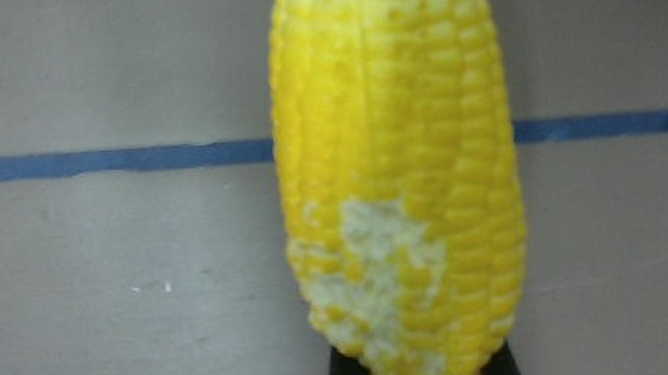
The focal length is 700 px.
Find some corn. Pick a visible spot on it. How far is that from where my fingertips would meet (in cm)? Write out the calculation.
Where the fingertips would meet: pixel (414, 361), depth ≈ 16.0 cm
Corn: pixel (404, 208), depth ≈ 12.2 cm
Ahead = object depth - fingertip depth = 12.2 - 16.0 = -3.8 cm
Right of the fingertips ≈ -0.5 cm
Down from the fingertips ≈ -4.0 cm
Total distance = sqrt(ahead^2 + right^2 + down^2) = sqrt((-3.8)^2 + (-0.5)^2 + (-4.0)^2) = 5.5 cm
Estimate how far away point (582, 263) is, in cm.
30.9
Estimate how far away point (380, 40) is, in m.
0.120
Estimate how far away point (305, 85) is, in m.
0.124
